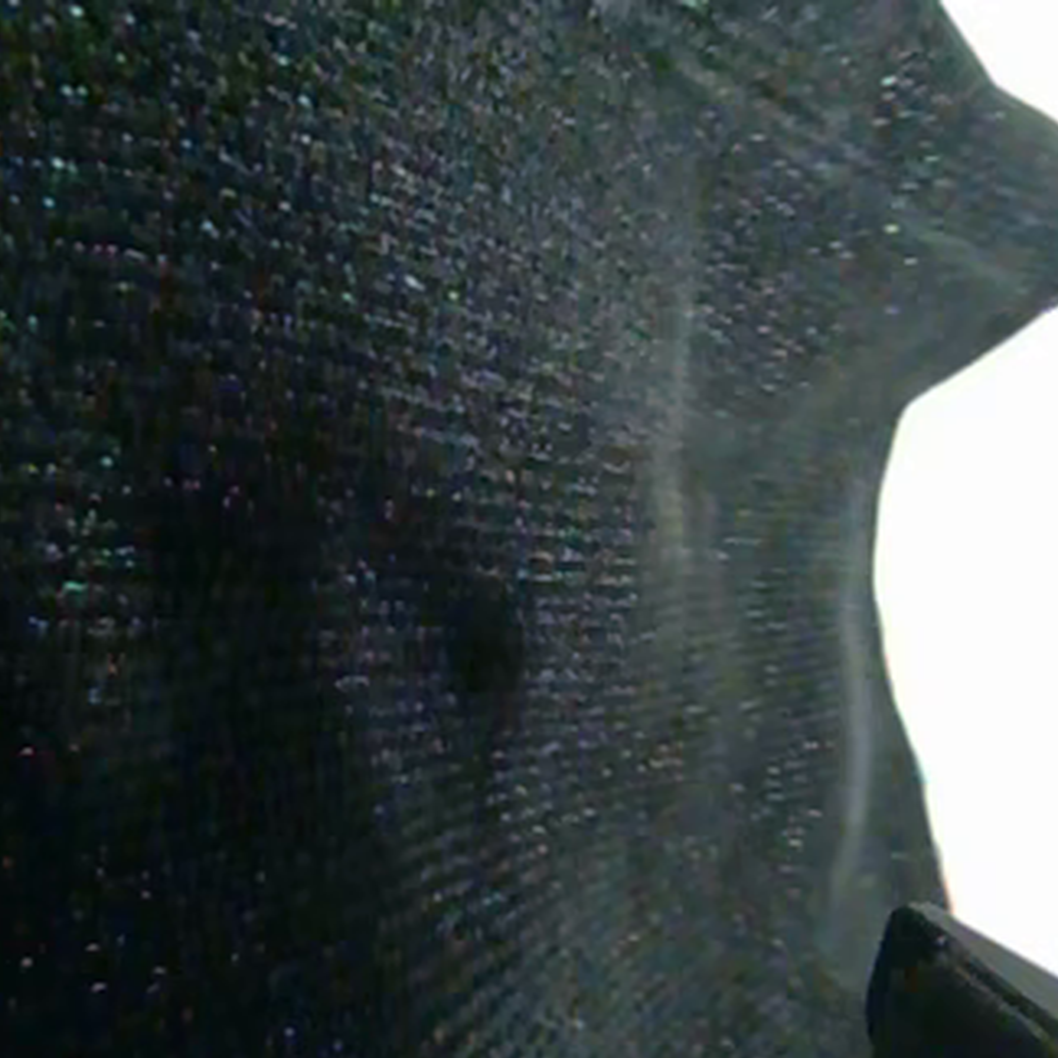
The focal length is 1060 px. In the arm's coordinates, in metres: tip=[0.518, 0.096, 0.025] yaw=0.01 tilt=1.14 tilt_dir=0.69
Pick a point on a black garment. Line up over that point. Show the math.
Black garment: at (262, 919)
Spot straight below the gripper: (285, 954)
Gap right in the picture ≈ -0.003 m
Gap up in the picture ≈ 0.004 m
Picture right, in the arm's axes = (cos(yaw), sin(yaw)) = (cos(0.01), sin(0.01)) = (1.000, 0.010)
Picture up, in the arm's axes = (-sin(yaw), cos(yaw)) = (-0.010, 1.000)
Move = gap right × picture right + gap up × picture up = -0.003 × (1.000, 0.010) + 0.004 × (-0.010, 1.000) = (-0.003, 0.004) m
Goal = tip + move = (0.518, 0.096) + (-0.003, 0.004) = (0.515, 0.100) m
Distance to move = √((-0.003)² + 0.004²) = 0.005 m
Lined up to begin with (within 0.02 m)? 0.005 < 0.02, so yes
